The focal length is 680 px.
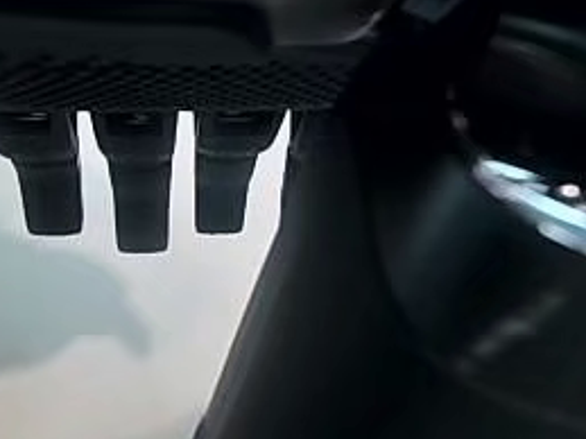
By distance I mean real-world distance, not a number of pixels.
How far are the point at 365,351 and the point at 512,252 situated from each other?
19 mm

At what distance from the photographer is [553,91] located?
71 millimetres

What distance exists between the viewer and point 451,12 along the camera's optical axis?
70 mm

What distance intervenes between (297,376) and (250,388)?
0.034 ft

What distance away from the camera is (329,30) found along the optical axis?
0.07 m

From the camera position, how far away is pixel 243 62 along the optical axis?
76 mm

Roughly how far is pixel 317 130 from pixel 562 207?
2.6 centimetres

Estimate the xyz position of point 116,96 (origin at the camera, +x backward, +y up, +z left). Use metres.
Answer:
(-0.082, 0.015, 0.022)

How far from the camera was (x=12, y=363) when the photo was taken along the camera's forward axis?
173 mm

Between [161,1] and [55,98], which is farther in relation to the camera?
[55,98]

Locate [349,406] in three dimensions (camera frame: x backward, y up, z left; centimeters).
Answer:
(-7.8, -2.0, -0.6)

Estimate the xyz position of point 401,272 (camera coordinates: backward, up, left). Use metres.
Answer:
(-0.072, -0.005, -0.011)

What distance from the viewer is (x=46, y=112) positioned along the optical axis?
0.09 metres

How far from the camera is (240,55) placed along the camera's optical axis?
74 millimetres

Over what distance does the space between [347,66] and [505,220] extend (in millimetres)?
24

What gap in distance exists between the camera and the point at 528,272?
66 mm

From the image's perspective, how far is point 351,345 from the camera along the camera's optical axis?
0.08 metres

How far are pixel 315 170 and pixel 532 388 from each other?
0.03m
